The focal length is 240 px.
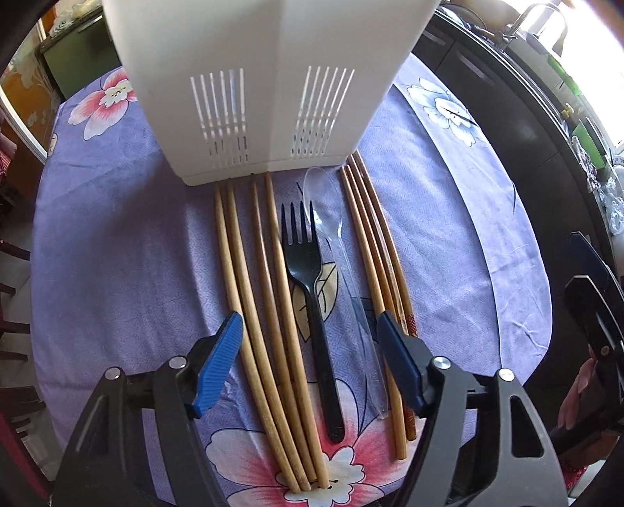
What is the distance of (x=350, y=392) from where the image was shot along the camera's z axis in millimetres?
140

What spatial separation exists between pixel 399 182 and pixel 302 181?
85 mm

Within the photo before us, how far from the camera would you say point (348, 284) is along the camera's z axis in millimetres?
160

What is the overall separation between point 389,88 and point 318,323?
0.148m

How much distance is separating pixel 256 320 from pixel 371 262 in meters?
0.086

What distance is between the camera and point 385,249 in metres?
0.168

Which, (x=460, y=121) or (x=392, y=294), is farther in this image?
(x=460, y=121)

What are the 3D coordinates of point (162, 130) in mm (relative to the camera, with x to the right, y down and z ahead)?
(-78, -66, 97)

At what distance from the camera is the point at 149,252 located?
0.462ft

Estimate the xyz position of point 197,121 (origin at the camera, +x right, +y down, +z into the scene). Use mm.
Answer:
(-58, -69, 100)

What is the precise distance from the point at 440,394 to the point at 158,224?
0.610 feet

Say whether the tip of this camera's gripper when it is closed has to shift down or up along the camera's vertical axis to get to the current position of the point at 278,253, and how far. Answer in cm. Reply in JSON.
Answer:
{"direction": "up", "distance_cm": 3.6}

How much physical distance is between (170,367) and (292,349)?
8.5 centimetres

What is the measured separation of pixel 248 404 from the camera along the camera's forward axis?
0.127 metres

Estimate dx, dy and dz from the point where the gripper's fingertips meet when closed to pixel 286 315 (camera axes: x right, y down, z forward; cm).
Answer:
(-1.4, 0.2, 1.4)

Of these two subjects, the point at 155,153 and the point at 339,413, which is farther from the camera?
the point at 155,153

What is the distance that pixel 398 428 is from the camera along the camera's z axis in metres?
0.134

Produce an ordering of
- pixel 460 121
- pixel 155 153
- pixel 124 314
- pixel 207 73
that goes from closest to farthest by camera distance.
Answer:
1. pixel 207 73
2. pixel 124 314
3. pixel 155 153
4. pixel 460 121

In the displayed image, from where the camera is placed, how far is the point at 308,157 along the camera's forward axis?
0.528ft

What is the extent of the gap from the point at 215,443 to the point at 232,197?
0.563ft

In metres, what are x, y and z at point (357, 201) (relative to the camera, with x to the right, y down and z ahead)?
(0.036, -0.041, 0.176)

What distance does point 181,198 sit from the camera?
0.507ft

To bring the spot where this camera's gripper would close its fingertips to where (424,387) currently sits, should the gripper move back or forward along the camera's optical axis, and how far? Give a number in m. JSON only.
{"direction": "back", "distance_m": 0.068}

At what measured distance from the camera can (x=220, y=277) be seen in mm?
147

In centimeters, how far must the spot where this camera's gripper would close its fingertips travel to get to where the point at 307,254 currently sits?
4.6

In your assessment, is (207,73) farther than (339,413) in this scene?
No

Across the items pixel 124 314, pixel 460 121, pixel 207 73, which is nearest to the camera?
pixel 207 73
